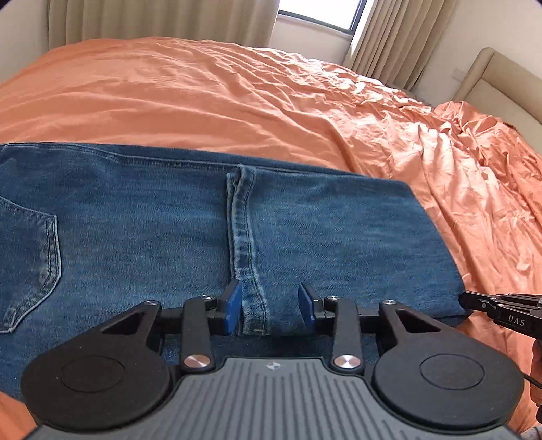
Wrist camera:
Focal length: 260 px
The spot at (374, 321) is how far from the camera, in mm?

I'd say 88 millimetres.

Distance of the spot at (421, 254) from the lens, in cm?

The camera is 25 centimetres from the spot at (421, 254).

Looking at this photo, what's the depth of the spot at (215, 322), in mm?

89 millimetres, roughly.

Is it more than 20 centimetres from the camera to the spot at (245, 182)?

Yes.

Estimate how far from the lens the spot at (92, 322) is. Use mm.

It's about 121 millimetres away.

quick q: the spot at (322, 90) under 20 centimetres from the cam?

No.

